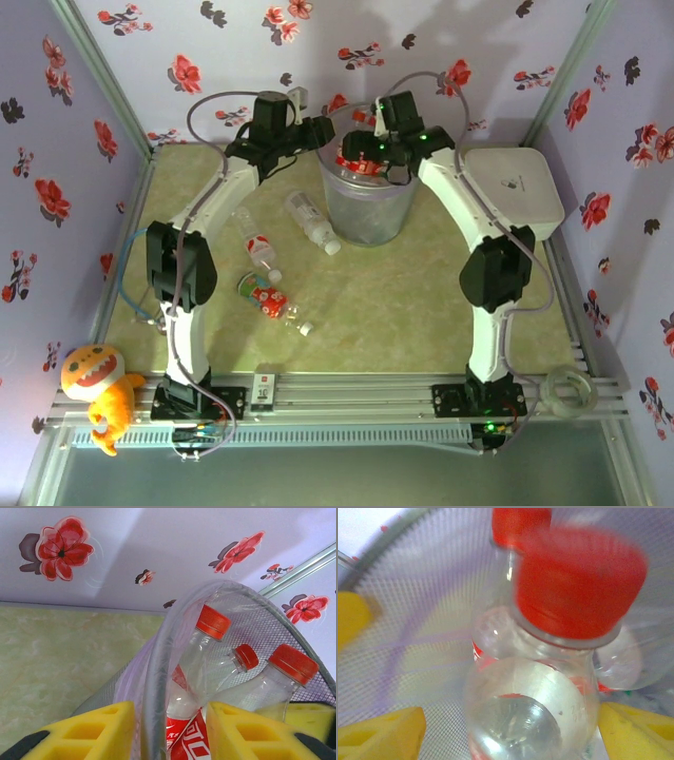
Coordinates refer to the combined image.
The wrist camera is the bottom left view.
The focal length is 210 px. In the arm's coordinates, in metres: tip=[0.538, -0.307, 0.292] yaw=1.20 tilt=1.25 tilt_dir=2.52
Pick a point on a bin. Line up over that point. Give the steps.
Bin: at (152, 681)
Where the gripper would land: (45, 754)
Gap right in the picture ≈ -0.016 m (measured parallel to the ground, though from here the point appears right of the landing spot)
Gap up in the picture ≈ 0.000 m
Picture right, in the arm's axes = (cos(yaw), sin(yaw)) = (cos(1.20), sin(1.20)) = (0.362, 0.932)
Picture up, in the arm's axes = (-sin(yaw), cos(yaw)) = (-0.932, 0.362)
Move = gap right × picture right + gap up × picture up = -0.016 × (0.362, 0.932) + 0.000 × (-0.932, 0.362) = (-0.006, -0.015) m
New position = tip + move = (0.538, -0.307) + (-0.006, -0.015) = (0.532, -0.322) m
Distance to move = √((-0.006)² + (-0.015)²) = 0.016 m
Lined up before moving (within 0.02 m)? 0.016 < 0.02, so yes
